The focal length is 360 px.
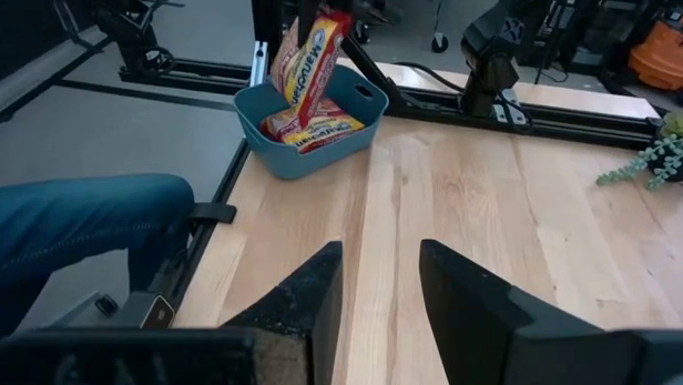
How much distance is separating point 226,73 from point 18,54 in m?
2.42

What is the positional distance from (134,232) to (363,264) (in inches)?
22.09

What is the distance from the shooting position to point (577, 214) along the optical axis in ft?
1.65

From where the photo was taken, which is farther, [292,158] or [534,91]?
[534,91]

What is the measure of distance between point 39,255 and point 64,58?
229.1 cm

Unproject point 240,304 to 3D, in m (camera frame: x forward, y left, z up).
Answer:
(0.384, 0.109, -0.120)

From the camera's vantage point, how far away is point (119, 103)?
2.02 meters

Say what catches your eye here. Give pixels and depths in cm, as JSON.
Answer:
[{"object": "held red packet", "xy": [308, 60], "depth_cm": 45.1}, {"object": "teal bin", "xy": [360, 128], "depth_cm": 55.0}]

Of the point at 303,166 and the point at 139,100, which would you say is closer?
the point at 303,166

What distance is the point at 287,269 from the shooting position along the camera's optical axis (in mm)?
416

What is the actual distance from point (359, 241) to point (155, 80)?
488mm

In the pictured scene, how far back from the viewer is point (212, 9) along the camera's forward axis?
291.0 centimetres

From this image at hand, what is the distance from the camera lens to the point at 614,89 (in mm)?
2403

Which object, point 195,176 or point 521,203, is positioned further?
point 195,176

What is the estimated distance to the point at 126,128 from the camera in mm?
1871

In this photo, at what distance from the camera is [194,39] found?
2543mm

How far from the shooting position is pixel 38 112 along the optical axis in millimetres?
1932

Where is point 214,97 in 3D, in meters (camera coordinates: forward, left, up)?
(2.103, 0.742, 0.558)
